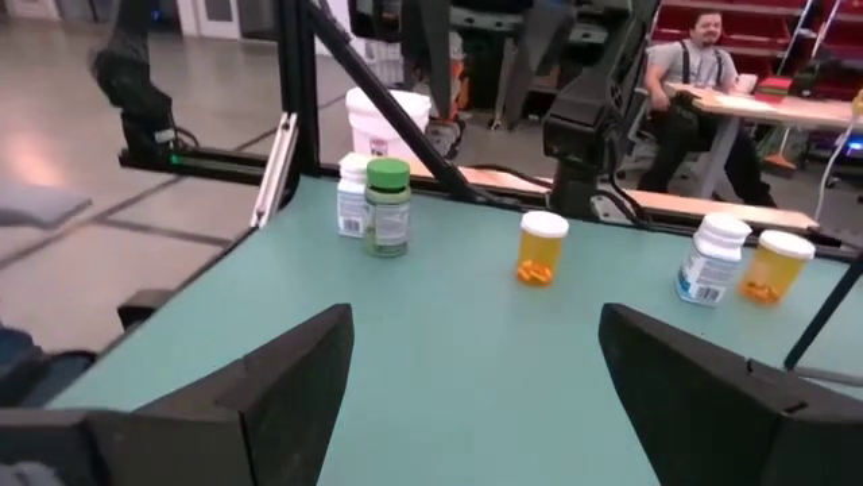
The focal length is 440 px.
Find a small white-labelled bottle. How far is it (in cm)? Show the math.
Position in the image: (711, 263)
Edges: (695, 302), (731, 217)
Apparent span = √((731 − 695)² + (302 − 217)²) = 92 px
Physical span ≈ 9.0 cm
Distance from the camera = focal length × physical span / apparent span = 440 × 9.0 / 92 = 43.0 cm
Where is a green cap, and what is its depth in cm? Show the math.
Position in the image: (387, 170)
Edges: (367, 173), (409, 173)
Apparent span = 409 − 367 = 42 px
Physical span ≈ 4.1 cm
Distance from the camera = focal length × physical span / apparent span = 440 × 4.1 / 42 = 43.0 cm
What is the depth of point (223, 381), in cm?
6.6
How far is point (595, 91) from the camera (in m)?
0.487
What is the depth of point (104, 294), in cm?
162.6
